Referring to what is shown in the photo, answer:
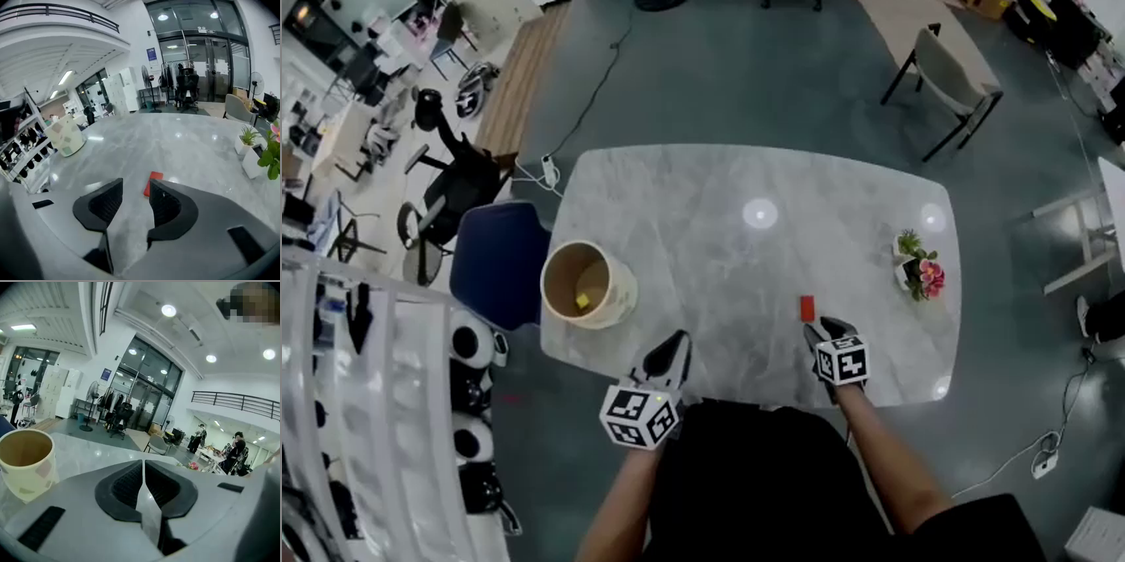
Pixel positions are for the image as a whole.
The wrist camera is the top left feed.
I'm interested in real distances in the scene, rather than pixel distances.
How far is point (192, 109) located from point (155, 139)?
2.569 metres

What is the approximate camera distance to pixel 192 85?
155.7 centimetres

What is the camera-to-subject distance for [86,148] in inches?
15.23

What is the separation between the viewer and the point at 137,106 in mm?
3156

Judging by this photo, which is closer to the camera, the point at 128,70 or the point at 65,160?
the point at 65,160

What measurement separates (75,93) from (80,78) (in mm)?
1127

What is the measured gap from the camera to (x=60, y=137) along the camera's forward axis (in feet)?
1.014

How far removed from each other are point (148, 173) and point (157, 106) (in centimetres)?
327.9

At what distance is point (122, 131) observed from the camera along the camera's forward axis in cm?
44.2

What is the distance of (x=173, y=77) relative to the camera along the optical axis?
221.9 centimetres

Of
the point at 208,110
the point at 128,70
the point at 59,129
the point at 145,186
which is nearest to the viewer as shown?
the point at 145,186

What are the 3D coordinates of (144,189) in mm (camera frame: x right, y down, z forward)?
(11, 121, 188)

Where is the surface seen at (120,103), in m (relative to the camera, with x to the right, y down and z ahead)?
(-0.814, -1.576, 3.396)

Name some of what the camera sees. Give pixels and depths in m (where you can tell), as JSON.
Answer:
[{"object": "red block", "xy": [156, 176], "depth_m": 0.195}, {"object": "flower pot", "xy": [257, 153]}]

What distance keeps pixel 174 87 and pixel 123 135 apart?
2.903 m

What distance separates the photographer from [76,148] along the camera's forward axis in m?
0.381

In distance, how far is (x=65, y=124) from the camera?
0.316 meters

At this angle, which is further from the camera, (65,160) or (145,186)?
(65,160)
